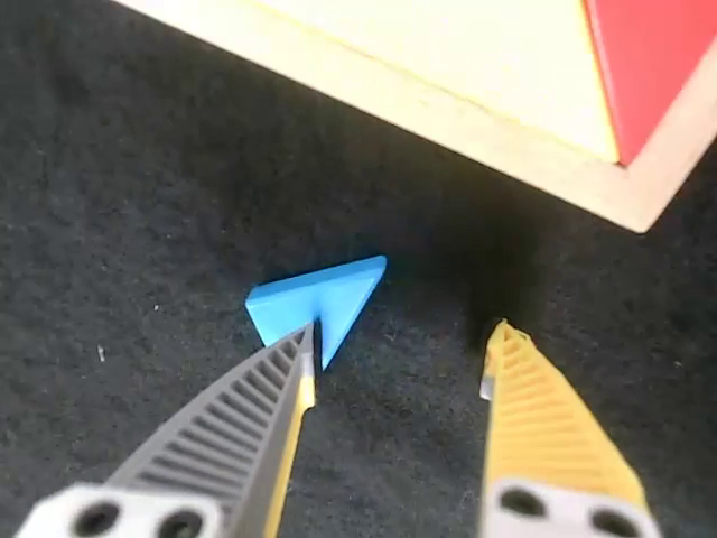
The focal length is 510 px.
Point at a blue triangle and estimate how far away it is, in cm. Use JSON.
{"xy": [319, 296], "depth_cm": 12.6}
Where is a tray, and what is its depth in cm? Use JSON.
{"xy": [448, 118], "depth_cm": 10.6}
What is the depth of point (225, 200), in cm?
12.5
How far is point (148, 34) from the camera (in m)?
0.113
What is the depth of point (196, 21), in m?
0.107
